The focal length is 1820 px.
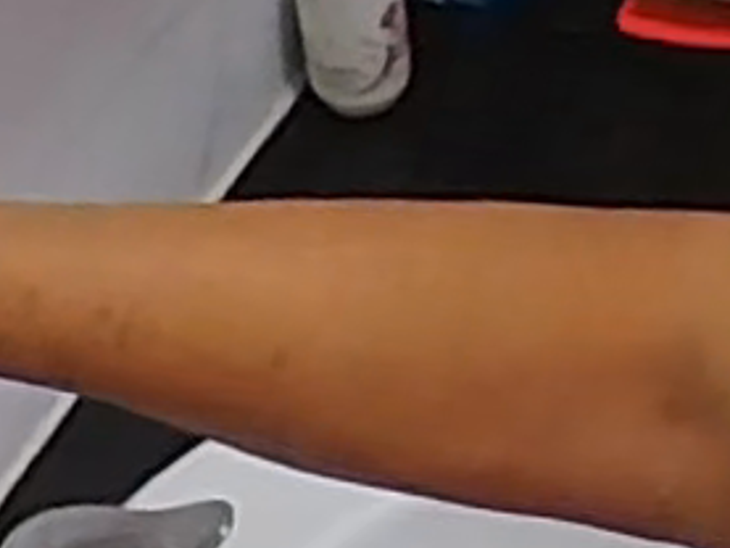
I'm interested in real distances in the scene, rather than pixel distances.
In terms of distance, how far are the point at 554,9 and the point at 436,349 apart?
698mm

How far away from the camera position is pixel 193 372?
45.2 cm

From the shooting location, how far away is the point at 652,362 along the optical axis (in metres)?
0.43

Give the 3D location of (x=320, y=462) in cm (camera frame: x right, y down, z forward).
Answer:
(-1.2, 4.9, 47.2)

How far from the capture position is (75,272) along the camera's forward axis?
0.46 metres

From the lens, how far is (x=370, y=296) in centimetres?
44.7

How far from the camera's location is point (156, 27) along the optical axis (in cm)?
98.6

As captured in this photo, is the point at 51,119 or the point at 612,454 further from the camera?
the point at 51,119

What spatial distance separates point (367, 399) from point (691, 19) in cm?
71.0

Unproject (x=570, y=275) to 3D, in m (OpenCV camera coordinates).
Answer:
(0.050, 0.000, 0.442)

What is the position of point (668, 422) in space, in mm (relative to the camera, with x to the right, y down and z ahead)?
(73, 36, 432)

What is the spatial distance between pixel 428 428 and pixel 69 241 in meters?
0.10

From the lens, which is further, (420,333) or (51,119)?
(51,119)

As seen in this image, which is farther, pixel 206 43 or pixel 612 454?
pixel 206 43

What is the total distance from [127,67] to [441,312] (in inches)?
22.71

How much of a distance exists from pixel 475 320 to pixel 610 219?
42 millimetres

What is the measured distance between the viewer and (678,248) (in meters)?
0.44

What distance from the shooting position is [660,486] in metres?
0.44

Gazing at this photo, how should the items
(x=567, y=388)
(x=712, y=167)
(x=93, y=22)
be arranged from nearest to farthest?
1. (x=567, y=388)
2. (x=93, y=22)
3. (x=712, y=167)

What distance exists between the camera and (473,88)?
3.491ft

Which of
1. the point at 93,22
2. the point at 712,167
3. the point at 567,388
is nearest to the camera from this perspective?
the point at 567,388

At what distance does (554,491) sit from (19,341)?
0.14 m

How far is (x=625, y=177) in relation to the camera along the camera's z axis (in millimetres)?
1080
